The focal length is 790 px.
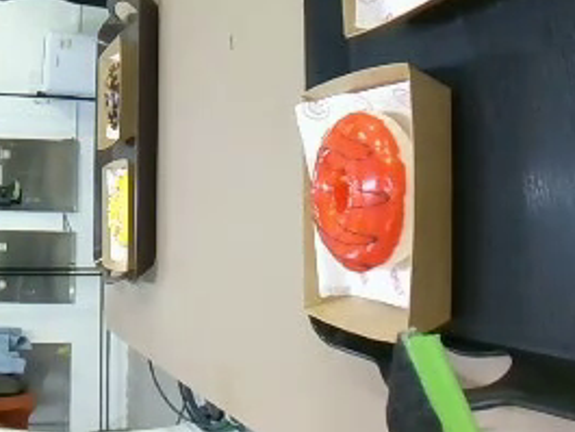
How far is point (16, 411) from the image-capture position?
4126 mm

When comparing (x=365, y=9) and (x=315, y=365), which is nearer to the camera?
(x=365, y=9)

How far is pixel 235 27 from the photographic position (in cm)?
72.8

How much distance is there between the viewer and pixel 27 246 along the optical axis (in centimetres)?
435.7

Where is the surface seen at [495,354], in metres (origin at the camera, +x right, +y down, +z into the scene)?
(0.105, 0.070, 0.384)

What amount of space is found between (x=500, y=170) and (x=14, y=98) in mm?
4323

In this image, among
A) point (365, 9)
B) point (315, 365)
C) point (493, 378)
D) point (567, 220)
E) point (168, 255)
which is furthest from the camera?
point (168, 255)

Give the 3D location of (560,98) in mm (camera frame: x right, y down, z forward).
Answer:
(126, -51, 344)

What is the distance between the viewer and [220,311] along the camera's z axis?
0.755 metres

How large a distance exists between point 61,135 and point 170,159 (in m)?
3.697

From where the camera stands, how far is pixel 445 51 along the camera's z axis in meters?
0.421

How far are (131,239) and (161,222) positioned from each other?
0.159ft

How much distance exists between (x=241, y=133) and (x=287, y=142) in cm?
10.0

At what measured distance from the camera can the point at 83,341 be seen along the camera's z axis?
446.9 cm

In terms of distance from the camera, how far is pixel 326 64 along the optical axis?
0.521 meters

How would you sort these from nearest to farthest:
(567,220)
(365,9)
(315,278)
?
(567,220)
(365,9)
(315,278)

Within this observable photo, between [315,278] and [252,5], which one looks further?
[252,5]

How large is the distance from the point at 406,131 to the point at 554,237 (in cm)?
10.2

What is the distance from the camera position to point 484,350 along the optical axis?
39.2cm

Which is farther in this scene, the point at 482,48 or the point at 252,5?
the point at 252,5

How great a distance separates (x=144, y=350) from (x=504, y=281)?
72.0cm

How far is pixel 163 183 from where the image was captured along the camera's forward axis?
0.949m

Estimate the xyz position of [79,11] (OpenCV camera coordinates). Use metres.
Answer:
(-1.226, -1.211, 4.446)
